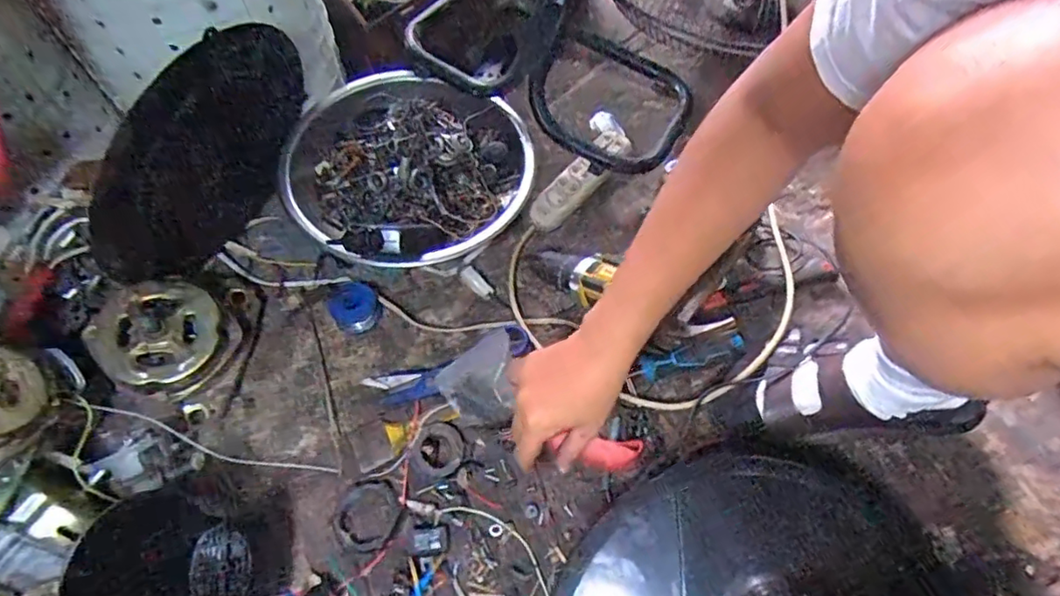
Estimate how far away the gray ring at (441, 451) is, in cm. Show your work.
Endpoints: (436, 421), (436, 480)
Real span ≈ 5.9 cm
Span in pixels = 480 - 421 = 59 px
Focal length ≈ 570 px
Distance = focal length × real span / span in pixels = 570 × 5.9 / 59 = 57.0 cm
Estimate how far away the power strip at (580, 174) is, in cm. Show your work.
Endpoints: (624, 134), (534, 226)
Real span ≈ 16.9 cm
Span in pixels = √((624 - 534)² + (226 - 134)²) = 129 px
Distance = focal length × real span / span in pixels = 570 × 16.9 / 129 = 74.7 cm
